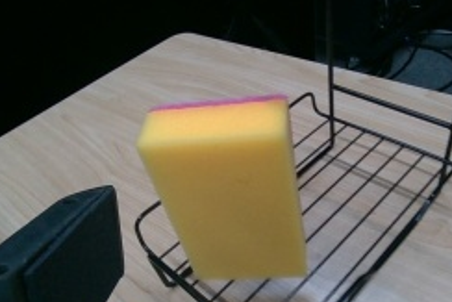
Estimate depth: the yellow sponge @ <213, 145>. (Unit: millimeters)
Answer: Roughly 176 mm
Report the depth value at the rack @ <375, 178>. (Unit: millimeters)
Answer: Roughly 341 mm
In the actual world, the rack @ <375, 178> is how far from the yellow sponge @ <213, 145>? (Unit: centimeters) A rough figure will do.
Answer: Roughly 20 cm
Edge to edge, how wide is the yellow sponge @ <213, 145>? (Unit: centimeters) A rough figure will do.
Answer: Roughly 7 cm
